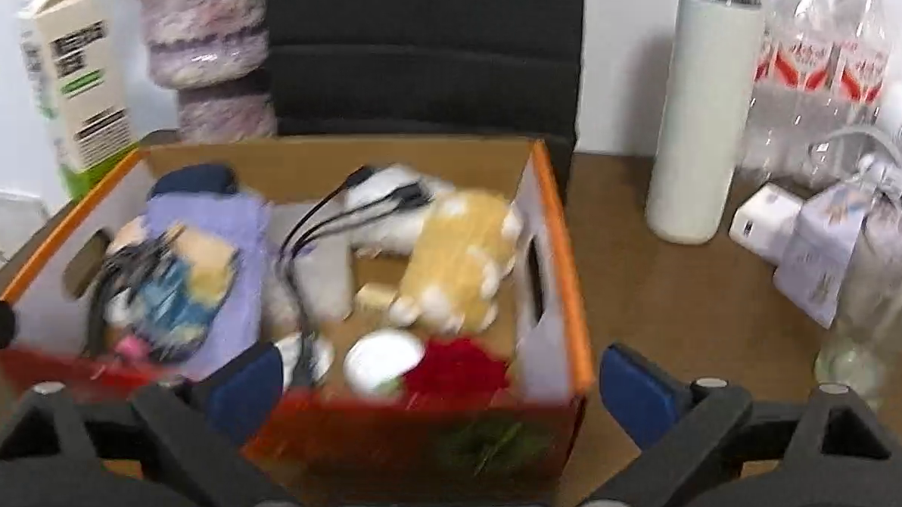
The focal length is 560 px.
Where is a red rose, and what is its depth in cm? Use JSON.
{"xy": [460, 366], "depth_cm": 28.2}
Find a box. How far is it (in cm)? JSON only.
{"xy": [73, 69], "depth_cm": 38.6}
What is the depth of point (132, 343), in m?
0.281
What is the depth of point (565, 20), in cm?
36.7
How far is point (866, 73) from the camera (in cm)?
38.6
